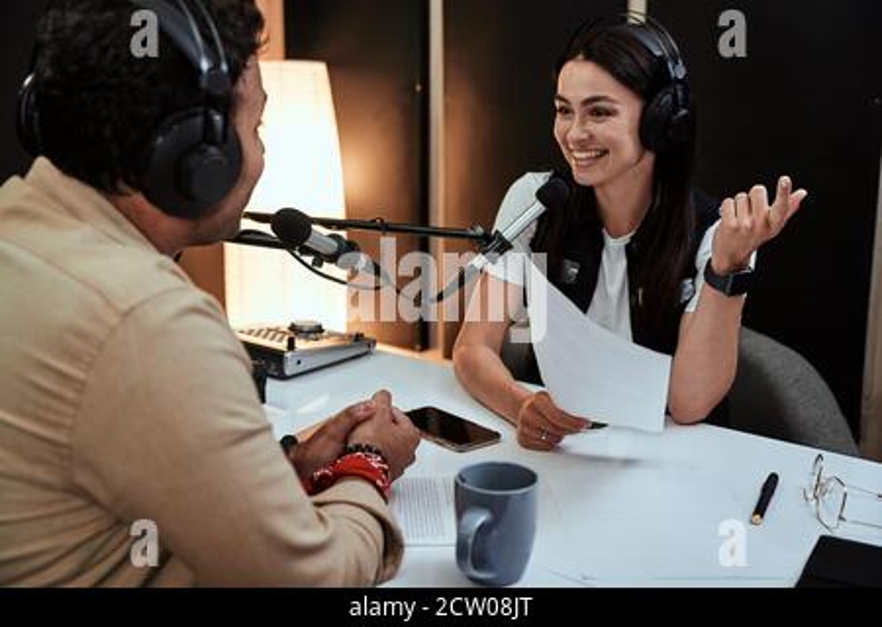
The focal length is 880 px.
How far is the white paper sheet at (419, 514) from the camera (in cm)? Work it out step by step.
Opposite edges: (423, 474), (423, 546)
Actual size parallel to the image plane ~ 8.5 cm
Size in pixels = 546 - 474 = 72 px
Distance from the camera = focal length * actual size / size in pixels = 880 * 8.5 / 72 = 103.9 cm
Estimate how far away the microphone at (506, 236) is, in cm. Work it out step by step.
Opposite edges: (438, 302), (565, 181)
Actual size parallel to the image plane ~ 22.5 cm
Size in pixels = sqrt((565 - 438)**2 + (302 - 181)**2) = 175 px
Distance from the camera = focal length * actual size / size in pixels = 880 * 22.5 / 175 = 113.1 cm
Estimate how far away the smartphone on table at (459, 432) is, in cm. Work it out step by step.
Opposite edges: (405, 412), (490, 445)
Actual size parallel to the image plane ~ 13.5 cm
Size in pixels = sqrt((490 - 405)**2 + (445 - 412)**2) = 91 px
Distance from the camera = focal length * actual size / size in pixels = 880 * 13.5 / 91 = 130.5 cm
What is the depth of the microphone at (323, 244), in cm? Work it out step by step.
Opposite edges: (272, 216), (377, 278)
Actual size parallel to the image plane ~ 15.5 cm
Size in pixels = sqrt((377 - 272)**2 + (278 - 216)**2) = 122 px
Distance from the camera = focal length * actual size / size in pixels = 880 * 15.5 / 122 = 111.8 cm
